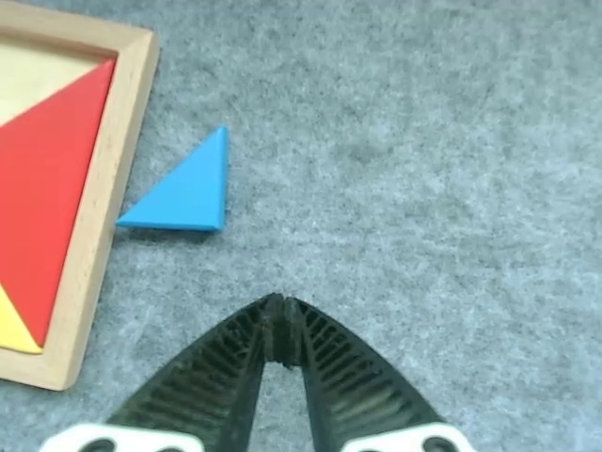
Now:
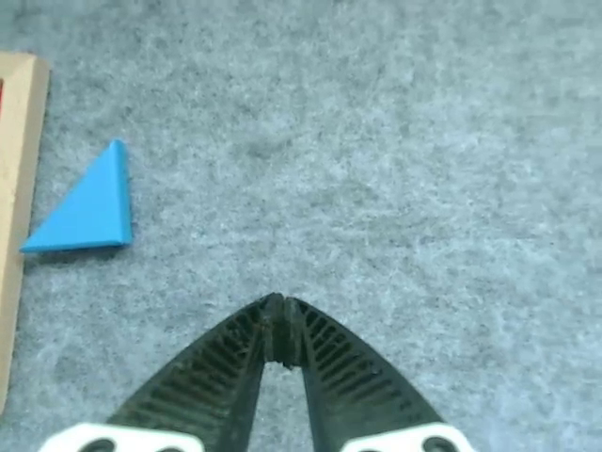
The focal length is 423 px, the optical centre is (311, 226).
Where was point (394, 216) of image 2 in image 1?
[488, 236]
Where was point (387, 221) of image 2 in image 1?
[478, 241]
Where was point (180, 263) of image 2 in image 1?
[267, 256]
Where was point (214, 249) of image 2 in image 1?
[304, 246]
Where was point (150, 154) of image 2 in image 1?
[251, 144]
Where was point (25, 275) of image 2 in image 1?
[113, 248]
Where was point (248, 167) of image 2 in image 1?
[347, 169]
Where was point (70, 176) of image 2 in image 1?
[169, 156]
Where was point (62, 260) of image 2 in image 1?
[151, 238]
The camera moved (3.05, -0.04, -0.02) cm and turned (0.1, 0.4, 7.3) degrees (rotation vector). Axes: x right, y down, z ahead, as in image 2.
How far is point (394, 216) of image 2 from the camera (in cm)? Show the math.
In image 1: (488, 236)
Lens distortion: small
With the camera's turn undone = (488, 236) rotated by (-0.1, -0.4, -7.3) degrees = (484, 214)
Disparity in x = 484 - 394 = 90 px
Pixels from centre = 484 - 311 = 173 px
Depth = (focal length * move right - pixels from centre * move ahead) / disparity = (423 * 3.05 - 173 * (-0.02)) / 90 = (1290.15 - (-3.46)) / 90 = 1293.61 / 90 = 14.4 cm
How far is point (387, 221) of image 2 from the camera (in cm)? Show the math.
In image 1: (478, 241)
Lens distortion: small
With the camera's turn undone = (478, 241) rotated by (-0.1, -0.4, -7.3) degrees = (475, 221)
Disparity in x = 475 - 387 = 88 px
Pixels from centre = 475 - 311 = 164 px
Depth = (focal length * move right - pixels from centre * move ahead) / disparity = (423 * 3.05 - 164 * (-0.02)) / 88 = (1290.15 - (-3.28)) / 88 = 1293.43 / 88 = 14.7 cm
